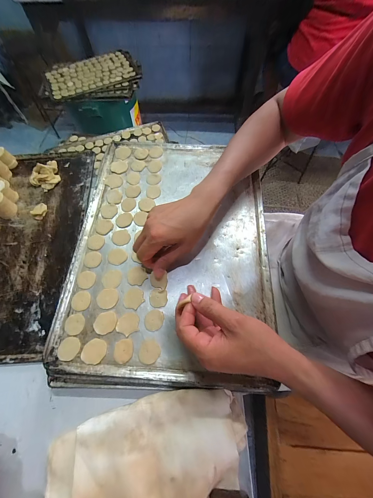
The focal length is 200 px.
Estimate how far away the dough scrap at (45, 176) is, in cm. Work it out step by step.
Edges: (29, 178), (61, 178)
True span ≈ 7.3 cm
Span in the image = 61 − 29 = 32 px
Depth = focal length × true span / span in the image = 200 × 7.3 / 32 = 45.6 cm
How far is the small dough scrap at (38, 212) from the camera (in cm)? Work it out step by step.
Edges: (46, 205), (33, 217)
True span ≈ 3.8 cm
Span in the image = √((46 − 33)² + (217 − 205)²) = 18 px
Depth = focal length × true span / span in the image = 200 × 3.8 / 18 = 42.2 cm
